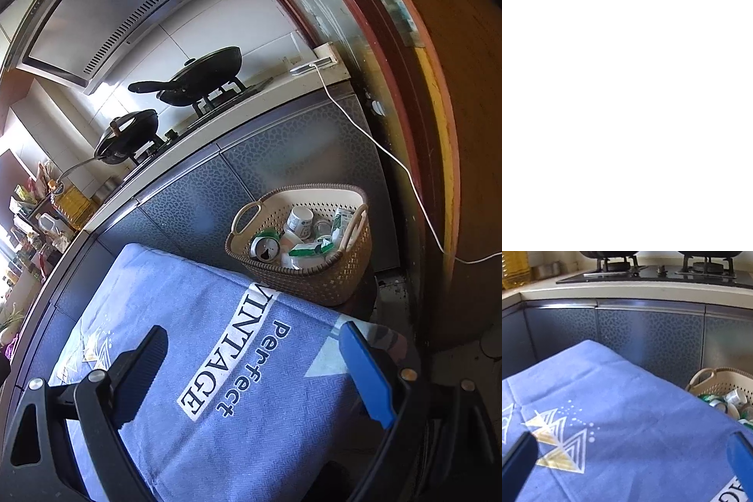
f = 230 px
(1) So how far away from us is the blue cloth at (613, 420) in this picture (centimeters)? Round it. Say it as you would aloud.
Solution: thirty-four centimetres
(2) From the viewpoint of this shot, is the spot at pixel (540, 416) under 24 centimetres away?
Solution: no
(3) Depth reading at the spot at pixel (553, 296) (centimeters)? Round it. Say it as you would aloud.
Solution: eighty-one centimetres
